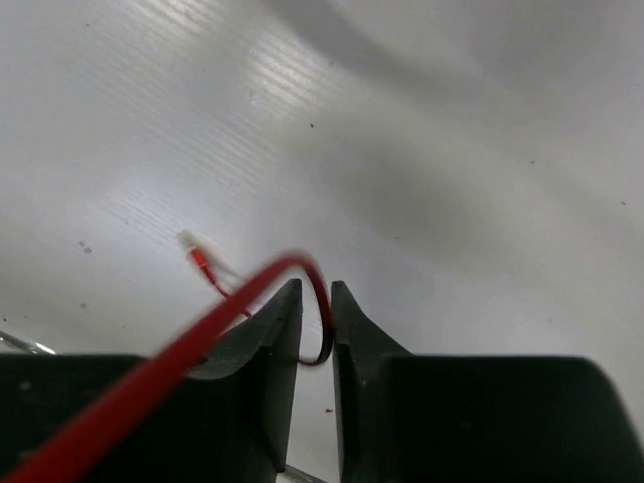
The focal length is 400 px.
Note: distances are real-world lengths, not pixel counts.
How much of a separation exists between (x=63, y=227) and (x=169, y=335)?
0.305ft

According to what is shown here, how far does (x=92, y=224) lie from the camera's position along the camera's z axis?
23.9 cm

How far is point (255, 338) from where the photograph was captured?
0.09m

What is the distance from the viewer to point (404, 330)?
0.866ft

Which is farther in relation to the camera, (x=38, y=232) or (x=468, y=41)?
(x=38, y=232)

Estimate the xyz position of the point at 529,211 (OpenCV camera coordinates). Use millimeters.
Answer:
(123, -17, 243)

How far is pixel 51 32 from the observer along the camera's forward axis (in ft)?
0.69

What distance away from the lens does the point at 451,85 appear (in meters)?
0.22

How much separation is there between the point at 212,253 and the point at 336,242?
0.08m

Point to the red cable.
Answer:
(324, 302)

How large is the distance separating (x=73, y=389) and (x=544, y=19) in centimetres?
26.3

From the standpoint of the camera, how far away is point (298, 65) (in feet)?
0.71

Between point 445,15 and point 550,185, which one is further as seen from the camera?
point 550,185

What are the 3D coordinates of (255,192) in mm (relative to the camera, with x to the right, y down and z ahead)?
(-45, -27, 236)

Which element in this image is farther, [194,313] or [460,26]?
[194,313]

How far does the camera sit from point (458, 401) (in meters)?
0.03

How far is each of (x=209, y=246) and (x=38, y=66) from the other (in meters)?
0.13

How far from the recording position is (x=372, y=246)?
24.7 centimetres
